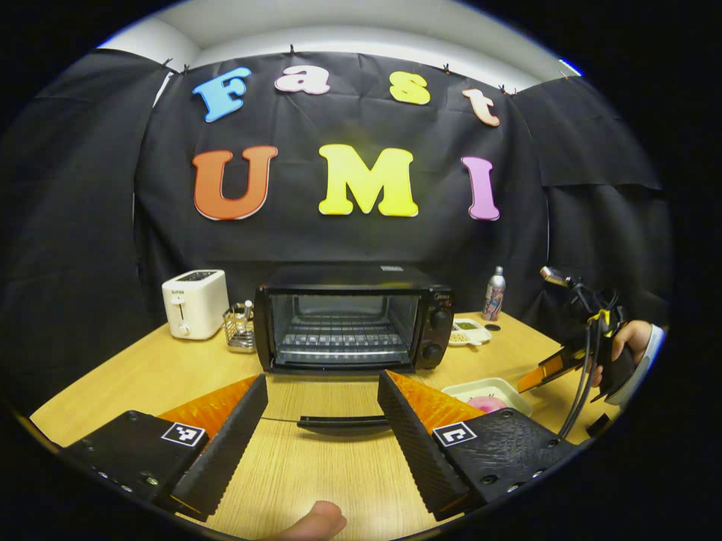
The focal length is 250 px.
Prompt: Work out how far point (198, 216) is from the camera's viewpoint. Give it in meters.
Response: Its depth is about 0.634 m.

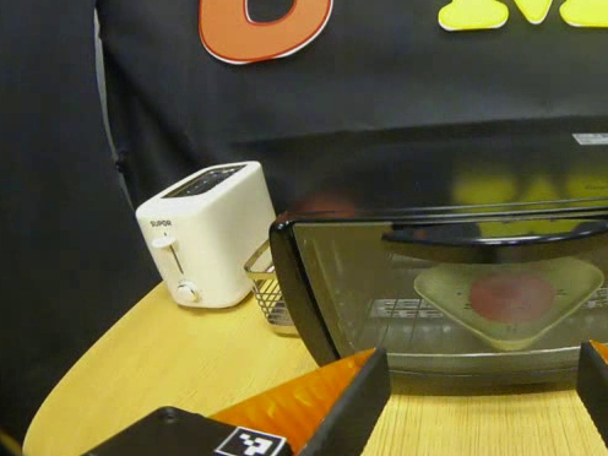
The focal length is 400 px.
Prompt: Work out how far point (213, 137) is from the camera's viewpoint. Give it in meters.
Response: Its depth is about 0.694 m.

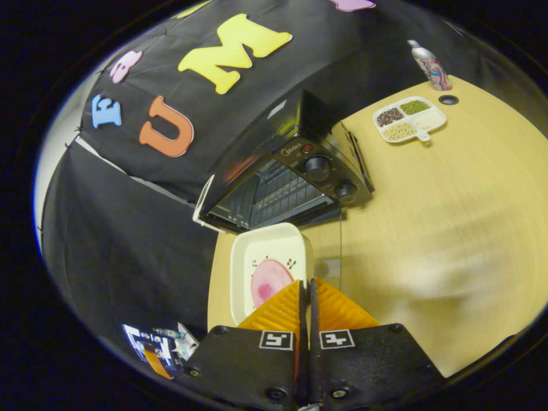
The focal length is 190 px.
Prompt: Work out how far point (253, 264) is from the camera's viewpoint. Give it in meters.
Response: Its depth is about 0.230 m.

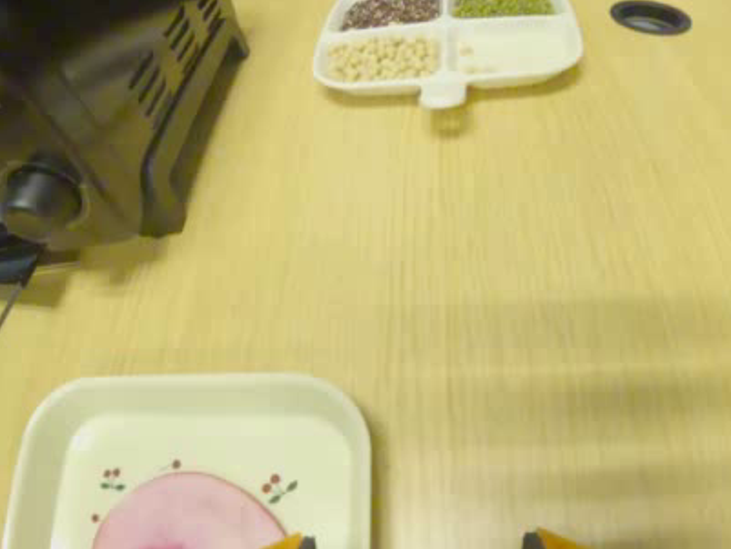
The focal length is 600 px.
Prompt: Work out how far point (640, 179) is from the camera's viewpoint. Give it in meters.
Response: Its depth is about 0.249 m.

